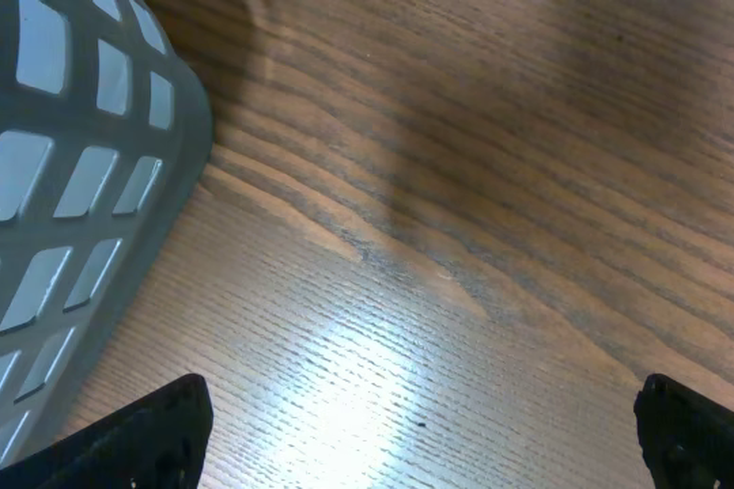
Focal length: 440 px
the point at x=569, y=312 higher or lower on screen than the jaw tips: higher
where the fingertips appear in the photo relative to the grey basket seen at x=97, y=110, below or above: below
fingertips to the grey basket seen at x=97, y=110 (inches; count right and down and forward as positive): [-3.5, -2.1, 2.1]
